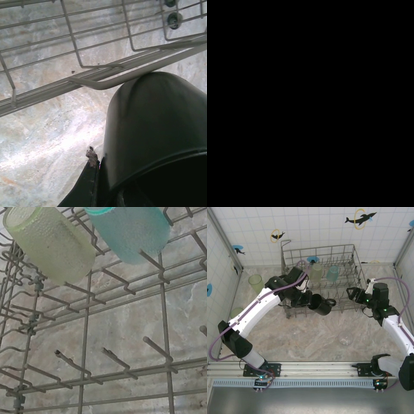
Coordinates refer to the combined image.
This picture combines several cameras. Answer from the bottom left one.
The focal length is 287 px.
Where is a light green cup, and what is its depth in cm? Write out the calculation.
Location: (49, 237)
Edge pixels: (29, 258), (68, 219)
Span in the image = √((68 − 29)² + (258 − 219)²) = 55 px
True span ≈ 6.9 cm
Depth = focal length × true span ÷ span in the image = 287 × 6.9 ÷ 55 = 36.0 cm
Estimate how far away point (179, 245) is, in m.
0.382
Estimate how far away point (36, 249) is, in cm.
33.7
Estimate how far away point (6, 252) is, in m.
0.578
